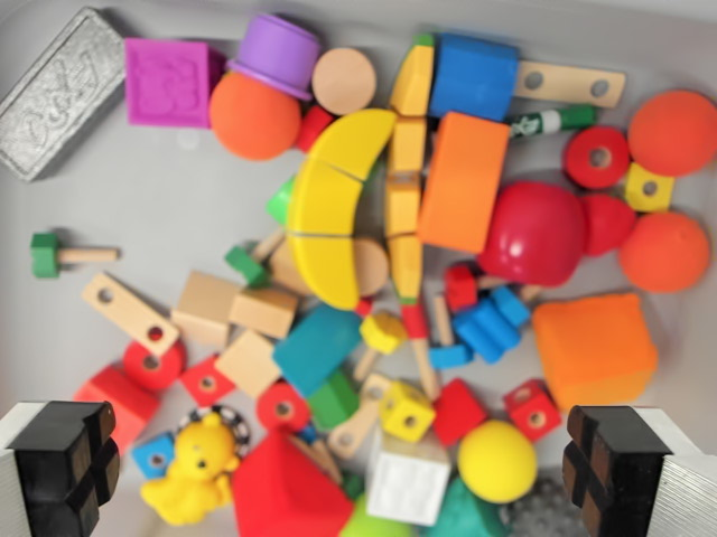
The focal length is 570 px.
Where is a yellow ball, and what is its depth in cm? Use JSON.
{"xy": [496, 460], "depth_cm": 44.7}
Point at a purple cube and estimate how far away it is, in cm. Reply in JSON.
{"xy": [170, 82], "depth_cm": 38.5}
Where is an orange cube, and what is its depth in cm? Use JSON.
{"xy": [594, 349], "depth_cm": 44.5}
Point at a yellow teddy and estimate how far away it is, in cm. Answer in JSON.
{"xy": [196, 468], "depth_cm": 45.9}
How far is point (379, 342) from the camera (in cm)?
44.3
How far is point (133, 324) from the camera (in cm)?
45.5
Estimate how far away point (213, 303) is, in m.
0.454
